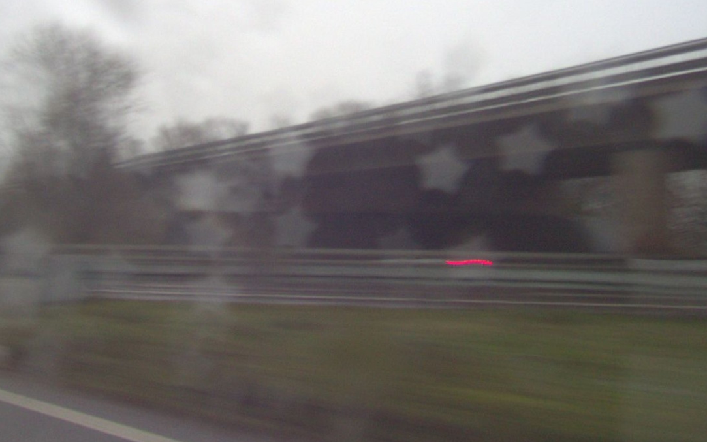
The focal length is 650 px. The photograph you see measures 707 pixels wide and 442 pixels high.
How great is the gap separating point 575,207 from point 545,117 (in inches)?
847

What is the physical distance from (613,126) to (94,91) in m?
31.0

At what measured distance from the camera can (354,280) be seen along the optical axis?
11734 millimetres

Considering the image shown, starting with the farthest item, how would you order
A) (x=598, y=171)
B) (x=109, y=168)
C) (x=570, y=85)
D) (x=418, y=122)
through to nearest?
(x=598, y=171), (x=109, y=168), (x=418, y=122), (x=570, y=85)

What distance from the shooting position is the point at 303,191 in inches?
1847

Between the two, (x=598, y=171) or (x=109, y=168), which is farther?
(x=598, y=171)

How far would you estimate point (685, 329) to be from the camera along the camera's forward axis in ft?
24.8

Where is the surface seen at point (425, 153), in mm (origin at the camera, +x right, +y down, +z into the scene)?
(3361, -3198, 32532)

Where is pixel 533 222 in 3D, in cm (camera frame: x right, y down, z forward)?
(1166, 11, 4562)

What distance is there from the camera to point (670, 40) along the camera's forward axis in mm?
23683

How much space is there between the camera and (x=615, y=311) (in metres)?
9.09

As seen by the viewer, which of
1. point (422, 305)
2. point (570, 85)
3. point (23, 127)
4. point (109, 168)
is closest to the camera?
point (422, 305)

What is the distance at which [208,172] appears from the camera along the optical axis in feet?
151

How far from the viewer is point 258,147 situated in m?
39.2

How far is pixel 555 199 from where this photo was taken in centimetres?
4864

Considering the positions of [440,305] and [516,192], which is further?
[516,192]

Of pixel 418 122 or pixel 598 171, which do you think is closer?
pixel 418 122

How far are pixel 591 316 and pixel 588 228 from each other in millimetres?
38646

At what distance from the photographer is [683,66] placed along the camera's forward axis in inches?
874

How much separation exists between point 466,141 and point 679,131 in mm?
8411

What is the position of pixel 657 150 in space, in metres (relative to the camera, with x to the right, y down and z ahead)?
(10.56, -2.46, 25.11)

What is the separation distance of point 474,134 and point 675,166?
798cm

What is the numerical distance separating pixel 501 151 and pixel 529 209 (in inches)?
467
